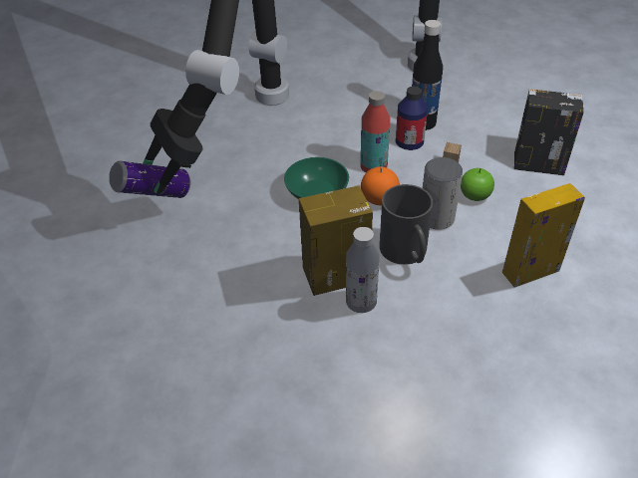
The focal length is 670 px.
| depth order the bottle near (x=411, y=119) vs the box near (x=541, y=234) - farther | the bottle |
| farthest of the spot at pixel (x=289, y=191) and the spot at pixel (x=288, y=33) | the spot at pixel (x=288, y=33) |
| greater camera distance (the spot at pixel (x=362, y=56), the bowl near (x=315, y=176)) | the spot at pixel (x=362, y=56) |
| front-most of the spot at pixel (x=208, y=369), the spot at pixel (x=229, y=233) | the spot at pixel (x=208, y=369) |
